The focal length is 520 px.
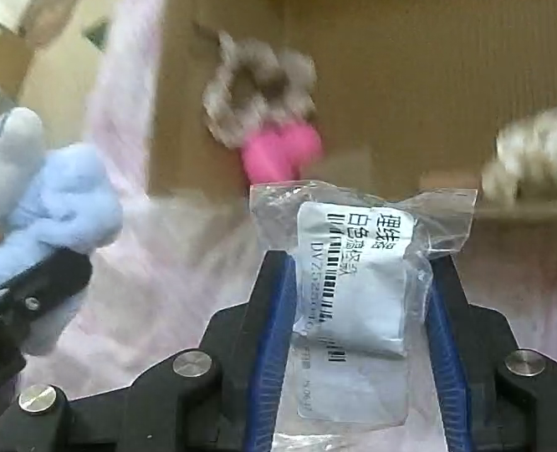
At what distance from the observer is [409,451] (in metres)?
0.225

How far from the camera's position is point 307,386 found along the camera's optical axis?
0.125 m

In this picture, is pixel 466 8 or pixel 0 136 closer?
pixel 0 136

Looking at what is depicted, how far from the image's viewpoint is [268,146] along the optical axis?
11.90 inches

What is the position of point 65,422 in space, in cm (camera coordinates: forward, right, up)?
(7.5, -3.5, -3.3)

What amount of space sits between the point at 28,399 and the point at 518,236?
22.3 centimetres

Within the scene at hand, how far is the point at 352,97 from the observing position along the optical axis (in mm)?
306

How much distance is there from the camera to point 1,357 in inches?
5.70

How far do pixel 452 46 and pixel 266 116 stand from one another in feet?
0.391

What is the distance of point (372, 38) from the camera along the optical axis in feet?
0.981

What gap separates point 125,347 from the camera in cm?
36.3

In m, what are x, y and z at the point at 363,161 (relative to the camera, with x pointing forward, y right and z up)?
(0.294, 0.049, 0.037)

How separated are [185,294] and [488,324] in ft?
0.892

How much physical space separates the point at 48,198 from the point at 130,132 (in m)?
0.259

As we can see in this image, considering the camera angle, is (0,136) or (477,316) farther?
(0,136)

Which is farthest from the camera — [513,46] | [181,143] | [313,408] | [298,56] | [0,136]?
[298,56]

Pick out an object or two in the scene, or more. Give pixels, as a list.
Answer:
- clear packet (359, 269)

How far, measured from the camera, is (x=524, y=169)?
0.204 m
